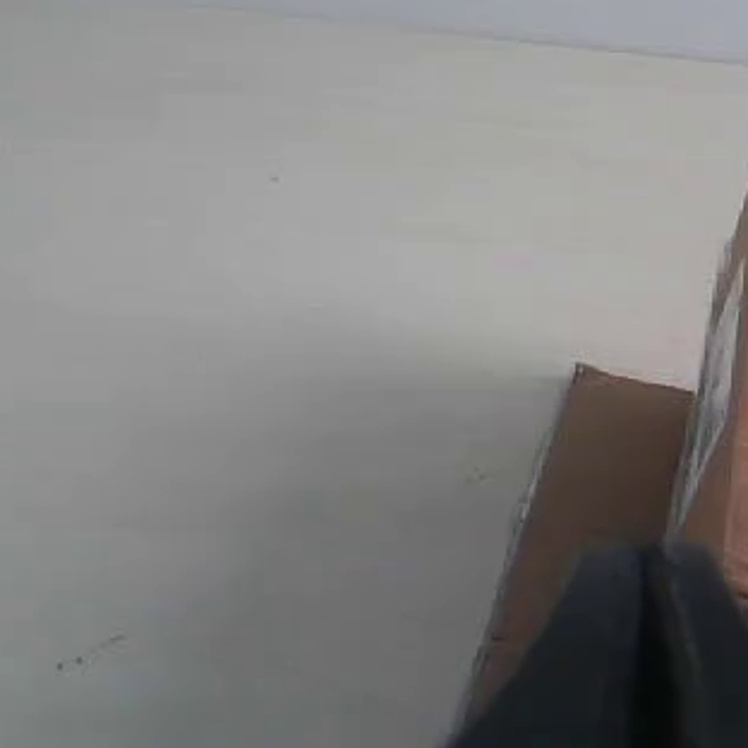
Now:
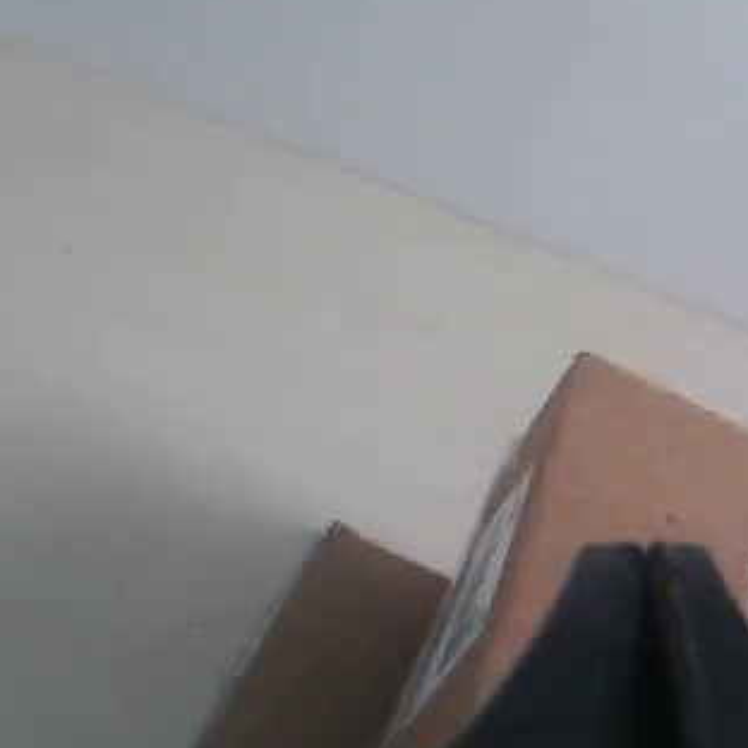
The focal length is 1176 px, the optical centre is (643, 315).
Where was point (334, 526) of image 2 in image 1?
[578, 369]
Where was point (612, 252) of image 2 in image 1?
out of view
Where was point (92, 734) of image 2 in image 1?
[408, 596]
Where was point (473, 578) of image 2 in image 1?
[711, 380]
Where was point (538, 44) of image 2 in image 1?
out of view
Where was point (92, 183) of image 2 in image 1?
[278, 108]
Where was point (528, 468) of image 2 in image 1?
[741, 263]
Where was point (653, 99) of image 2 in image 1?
out of view
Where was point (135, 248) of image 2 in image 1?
[332, 157]
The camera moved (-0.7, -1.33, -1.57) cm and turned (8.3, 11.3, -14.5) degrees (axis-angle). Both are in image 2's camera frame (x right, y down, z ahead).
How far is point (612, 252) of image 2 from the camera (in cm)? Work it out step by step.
Same point in image 1: out of view, so can't triangulate
Depth by eye ≈ 71.5 cm
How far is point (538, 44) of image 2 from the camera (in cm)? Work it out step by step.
Same point in image 1: out of view, so can't triangulate
Depth by eye ≈ 64.8 cm
